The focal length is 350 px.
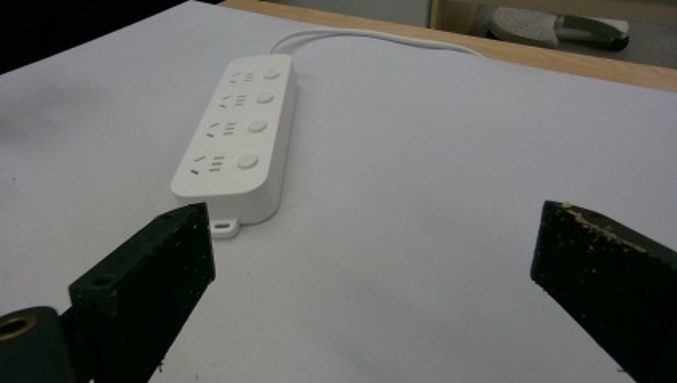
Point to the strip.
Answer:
(241, 131)

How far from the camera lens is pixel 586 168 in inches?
10.08

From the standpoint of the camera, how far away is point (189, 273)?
80 mm

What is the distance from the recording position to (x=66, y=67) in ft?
1.50

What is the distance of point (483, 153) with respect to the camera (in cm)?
27.6

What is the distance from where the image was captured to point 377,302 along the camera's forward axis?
19.5 cm

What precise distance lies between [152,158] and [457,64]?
32.5cm

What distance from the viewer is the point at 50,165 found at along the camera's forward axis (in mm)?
308

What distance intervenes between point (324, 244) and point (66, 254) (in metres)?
0.18

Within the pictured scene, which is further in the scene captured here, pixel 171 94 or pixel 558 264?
pixel 171 94

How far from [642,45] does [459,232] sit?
6.635 ft

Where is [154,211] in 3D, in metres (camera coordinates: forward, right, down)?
(0.259, -0.138, 0.015)

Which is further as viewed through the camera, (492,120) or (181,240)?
(492,120)

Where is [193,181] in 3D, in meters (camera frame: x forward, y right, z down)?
(0.233, -0.097, -0.007)

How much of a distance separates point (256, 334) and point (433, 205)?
0.463 feet

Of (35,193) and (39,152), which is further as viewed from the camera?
(39,152)

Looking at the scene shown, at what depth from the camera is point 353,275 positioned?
20.8cm

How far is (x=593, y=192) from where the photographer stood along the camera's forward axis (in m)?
0.24
